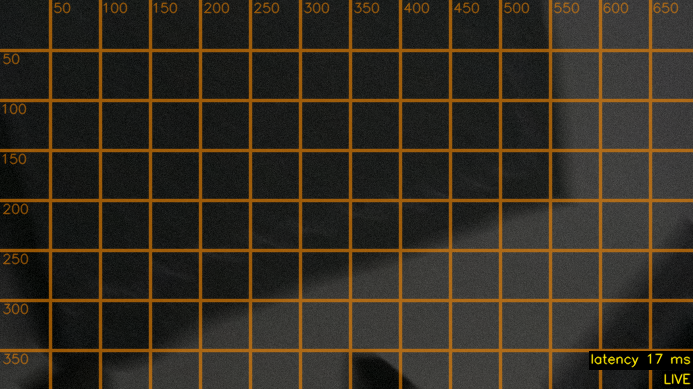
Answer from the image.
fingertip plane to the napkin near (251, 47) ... 0.135 m
